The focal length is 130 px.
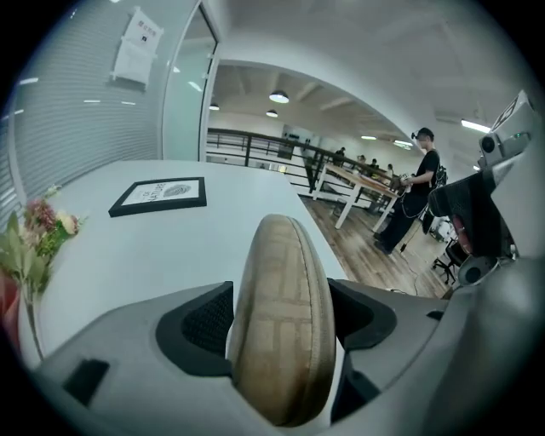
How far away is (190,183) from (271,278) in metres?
0.327

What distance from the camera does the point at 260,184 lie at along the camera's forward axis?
405 mm

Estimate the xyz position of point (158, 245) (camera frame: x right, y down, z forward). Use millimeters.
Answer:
(-159, 37, 137)

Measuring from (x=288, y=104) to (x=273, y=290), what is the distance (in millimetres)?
4741

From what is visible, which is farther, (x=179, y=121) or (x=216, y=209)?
(x=179, y=121)

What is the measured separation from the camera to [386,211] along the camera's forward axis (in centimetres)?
170.6

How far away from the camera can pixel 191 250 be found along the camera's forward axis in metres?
0.147

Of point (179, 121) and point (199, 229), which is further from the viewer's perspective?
point (179, 121)

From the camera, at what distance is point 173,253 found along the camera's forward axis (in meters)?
0.136

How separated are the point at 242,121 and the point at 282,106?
1.380 meters

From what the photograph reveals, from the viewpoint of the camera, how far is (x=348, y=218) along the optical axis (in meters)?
2.149

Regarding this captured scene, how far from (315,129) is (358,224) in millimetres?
3389

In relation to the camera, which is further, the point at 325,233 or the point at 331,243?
the point at 325,233

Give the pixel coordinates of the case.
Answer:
[282, 324]

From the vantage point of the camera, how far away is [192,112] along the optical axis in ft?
3.812

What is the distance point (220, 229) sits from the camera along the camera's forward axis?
7.66 inches

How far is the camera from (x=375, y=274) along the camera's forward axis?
114.0 centimetres

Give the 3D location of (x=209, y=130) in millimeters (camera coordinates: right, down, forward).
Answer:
(-1131, -1503, 1805)
